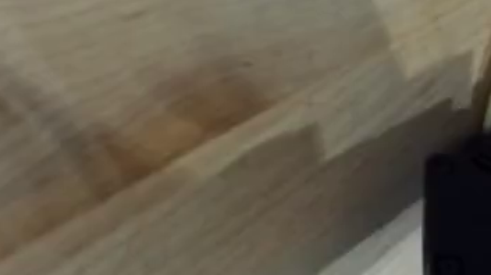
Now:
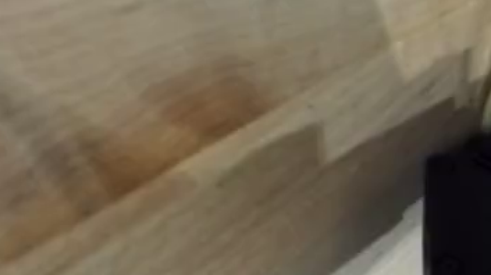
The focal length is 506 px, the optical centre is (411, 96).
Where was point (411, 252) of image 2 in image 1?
[413, 250]
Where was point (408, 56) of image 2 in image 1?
[404, 57]
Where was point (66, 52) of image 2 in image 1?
[82, 52]
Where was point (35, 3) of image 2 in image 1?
[55, 11]
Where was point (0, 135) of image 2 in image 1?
[28, 124]
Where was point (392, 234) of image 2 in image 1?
[399, 230]
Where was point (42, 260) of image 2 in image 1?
[66, 236]
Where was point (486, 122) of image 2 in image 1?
[487, 123]
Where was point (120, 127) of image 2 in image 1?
[131, 119]
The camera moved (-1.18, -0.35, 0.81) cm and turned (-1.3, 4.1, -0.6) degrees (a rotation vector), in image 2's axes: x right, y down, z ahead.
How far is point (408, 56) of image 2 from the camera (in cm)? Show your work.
Match in image 1: (404, 57)
Lens distortion: small
Without the rotation = (404, 57) rotated by (1.3, -4.1, 0.6) degrees = (368, 45)
Parallax in x = 368 - 408 = -40 px
Pixels from centre = 368 - 411 = -43 px
Depth = (focal length · move right - pixels from centre · move ahead) / parallax = (506 · (-1.18) - (-43) · 0.81) / (-40) = (-597.08 - (-34.83)) / (-40) = -562.25 / (-40) = 14.1 cm
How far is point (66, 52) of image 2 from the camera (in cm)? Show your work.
Match in image 1: (82, 52)
Lens distortion: small
Without the rotation = (82, 52) rotated by (1.3, -4.1, 0.6) degrees = (28, 34)
Parallax in x = 28 - 66 = -38 px
Pixels from centre = 28 - 411 = -383 px
Depth = (focal length · move right - pixels from centre · move ahead) / parallax = (506 · (-1.18) - (-383) · 0.81) / (-38) = (-597.08 - (-310.23)) / (-38) = -286.85 / (-38) = 7.5 cm
